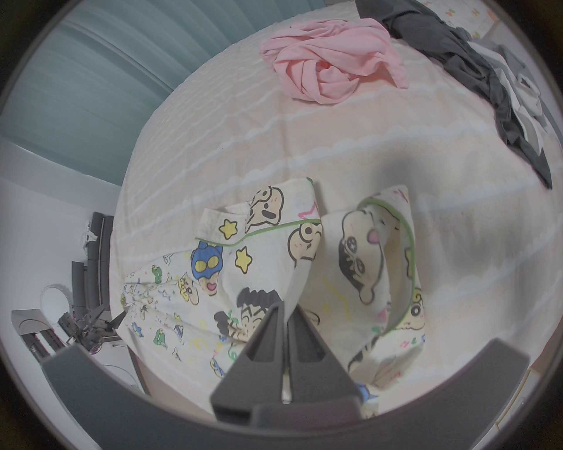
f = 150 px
3D dist the surface at column 220, row 157 to the surface at column 403, row 166 ... 23.8 cm.
the surface at column 403, row 166 z-depth ... 11.1 cm.
the surface at column 258, row 152 depth estimate ... 18.4 cm.
the surface at column 296, row 92 depth value ... 15.3 cm.
